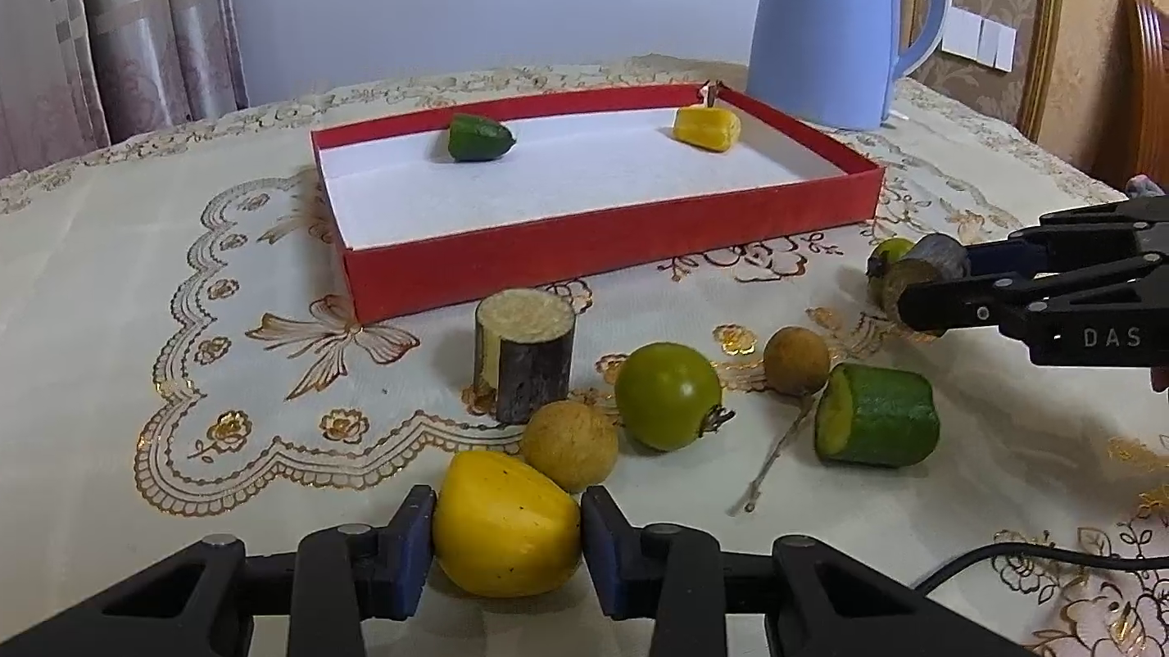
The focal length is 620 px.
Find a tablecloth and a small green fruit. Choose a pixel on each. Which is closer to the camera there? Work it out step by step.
Tablecloth: at (64, 333), depth ≈ 26.1 cm
Small green fruit: at (479, 138), depth ≈ 37.6 cm
Comparison: 26.1 < 37.6
Closer: tablecloth
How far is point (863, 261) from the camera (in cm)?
29.8
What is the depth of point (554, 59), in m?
1.12
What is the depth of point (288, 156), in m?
0.42
